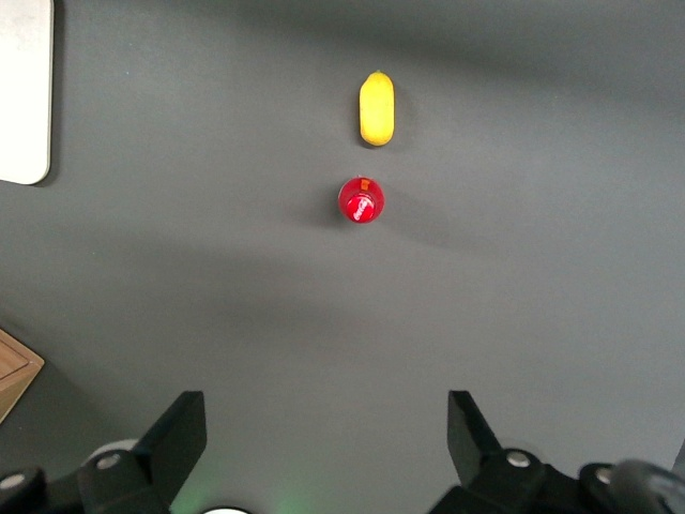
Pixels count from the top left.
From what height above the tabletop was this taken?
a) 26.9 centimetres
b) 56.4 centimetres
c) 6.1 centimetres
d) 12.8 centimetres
b)
